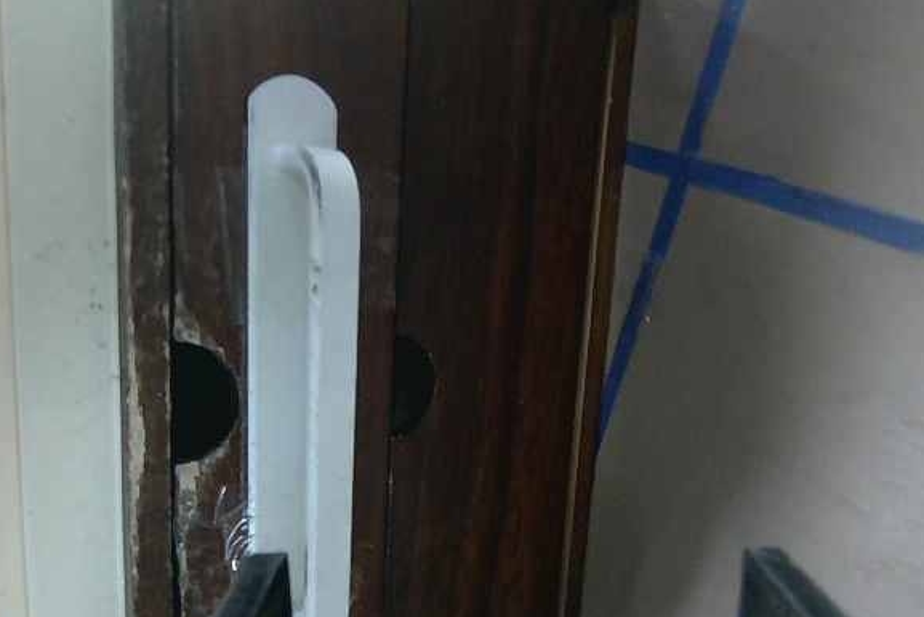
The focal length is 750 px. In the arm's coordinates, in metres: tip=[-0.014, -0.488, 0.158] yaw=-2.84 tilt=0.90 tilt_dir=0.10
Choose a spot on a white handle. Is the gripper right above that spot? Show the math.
White handle: at (303, 185)
Where the gripper would land: (863, 469)
Offset right in the picture ~ -0.095 m
Offset up in the picture ~ 0.093 m
Picture right, in the arm's axes = (cos(yaw), sin(yaw)) = (cos(-2.84), sin(-2.84)) = (-0.955, -0.297)
Picture up, in the arm's axes = (-sin(yaw), cos(yaw)) = (0.297, -0.955)
Move = offset right * picture right + offset up * picture up = -0.095 * (-0.955, -0.297) + 0.093 * (0.297, -0.955) = (0.118, -0.061) m
Target = tip + move = (-0.014, -0.488) + (0.118, -0.061) = (0.104, -0.549) m
Length of the move = sqrt(0.118**2 + (-0.061)**2) = 0.133 m
Lined up (within 0.02 m)? 0.133 >= 0.02, so no
